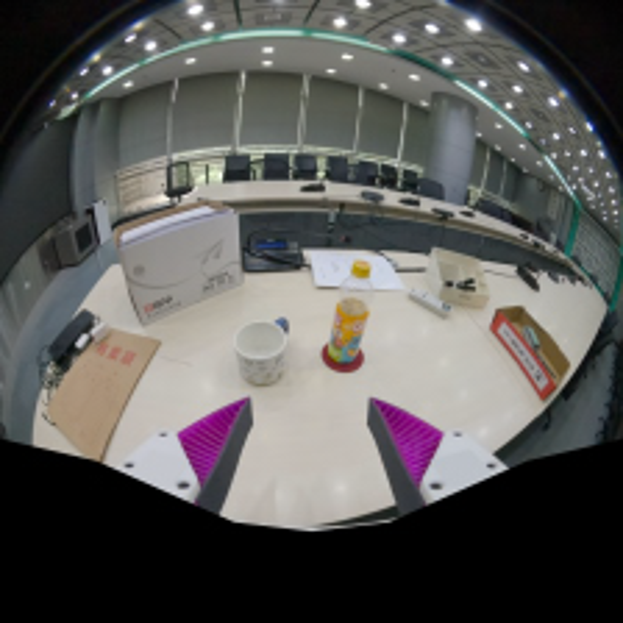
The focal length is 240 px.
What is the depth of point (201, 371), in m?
0.439
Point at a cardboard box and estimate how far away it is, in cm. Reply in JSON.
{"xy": [507, 326], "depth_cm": 54.6}
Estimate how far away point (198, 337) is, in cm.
50.9
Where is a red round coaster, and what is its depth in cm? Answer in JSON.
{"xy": [326, 360], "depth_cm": 49.1}
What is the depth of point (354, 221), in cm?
242.6
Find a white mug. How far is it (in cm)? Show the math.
Location: (260, 346)
Edge pixels: (256, 382), (263, 323)
Apparent span = sqrt((263 - 256)**2 + (382 - 323)**2) = 59 px
Physical span ~ 11.2 cm
Depth = focal length * physical span / apparent span = 240 * 11.2 / 59 = 45.6 cm
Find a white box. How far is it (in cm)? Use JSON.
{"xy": [173, 262], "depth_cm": 49.3}
